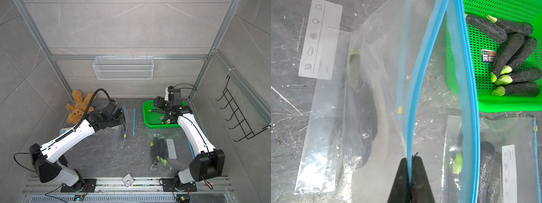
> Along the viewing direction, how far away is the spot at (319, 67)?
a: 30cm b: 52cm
a
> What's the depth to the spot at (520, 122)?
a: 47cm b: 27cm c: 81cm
a
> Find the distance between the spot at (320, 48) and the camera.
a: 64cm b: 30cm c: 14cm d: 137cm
b
